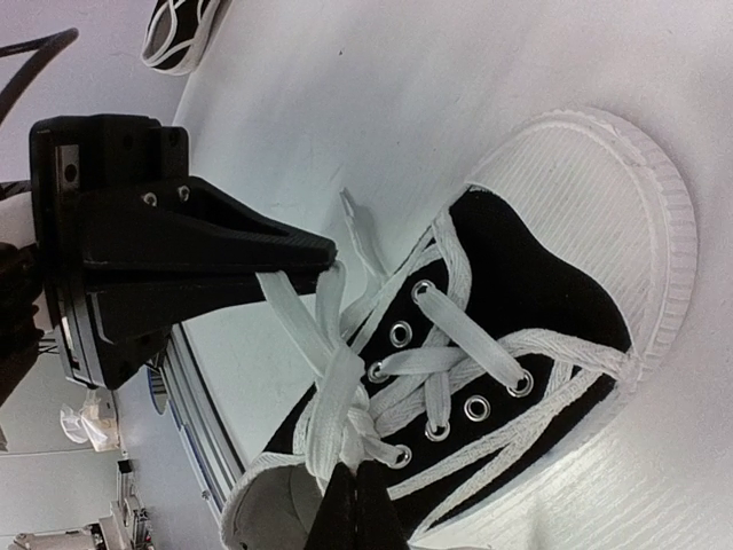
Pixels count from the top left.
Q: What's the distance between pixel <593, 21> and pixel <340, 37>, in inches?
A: Approximately 6.8 inches.
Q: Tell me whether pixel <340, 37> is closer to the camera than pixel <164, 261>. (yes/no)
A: No.
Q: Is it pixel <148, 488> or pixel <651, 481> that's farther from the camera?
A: Pixel <148, 488>.
